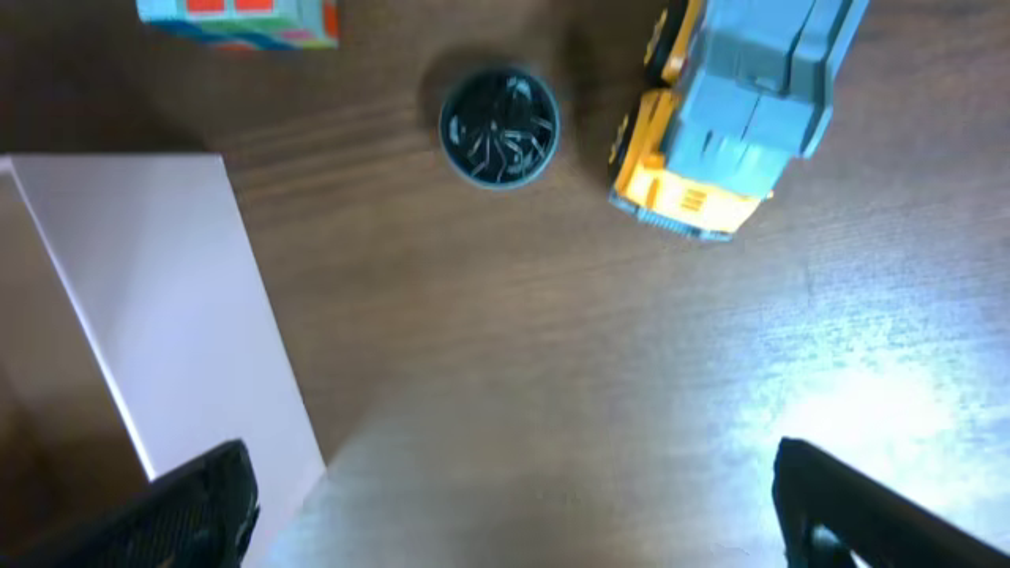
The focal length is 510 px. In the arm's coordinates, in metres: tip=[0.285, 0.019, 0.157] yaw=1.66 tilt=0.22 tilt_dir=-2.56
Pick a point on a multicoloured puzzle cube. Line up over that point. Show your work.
Multicoloured puzzle cube: pixel (232, 24)
Going straight down, the gripper lands at: (538, 275)
Offset right in the picture ~ -0.118 m
Offset up in the picture ~ 0.107 m
Picture right, in the arm's axes = (cos(yaw), sin(yaw)) = (cos(1.66), sin(1.66)) = (-0.089, 0.996)
Picture up, in the arm's axes = (-sin(yaw), cos(yaw)) = (-0.996, -0.089)
Move = offset right * picture right + offset up * picture up = -0.118 * (-0.089, 0.996) + 0.107 * (-0.996, -0.089) = (-0.096, -0.127) m
Target = tip + move = (0.285, 0.019) + (-0.096, -0.127) = (0.189, -0.108) m
Length of the move = sqrt((-0.096)**2 + (-0.127)**2) = 0.159 m
Lined up before moving (within 0.02 m)? 0.159 >= 0.02, so no
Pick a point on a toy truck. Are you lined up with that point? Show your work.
Toy truck: pixel (745, 56)
Going straight down, the gripper lands at: (538, 275)
Offset right in the picture ~ 0.067 m
Offset up in the picture ~ 0.089 m
Picture right, in the arm's axes = (cos(yaw), sin(yaw)) = (cos(1.66), sin(1.66)) = (-0.089, 0.996)
Picture up, in the arm's axes = (-sin(yaw), cos(yaw)) = (-0.996, -0.089)
Move = offset right * picture right + offset up * picture up = 0.067 * (-0.089, 0.996) + 0.089 * (-0.996, -0.089) = (-0.095, 0.059) m
Target = tip + move = (0.285, 0.019) + (-0.095, 0.059) = (0.190, 0.078) m
Length of the move = sqrt((-0.095)**2 + 0.059**2) = 0.112 m
Lined up (within 0.02 m)? 0.112 >= 0.02, so no
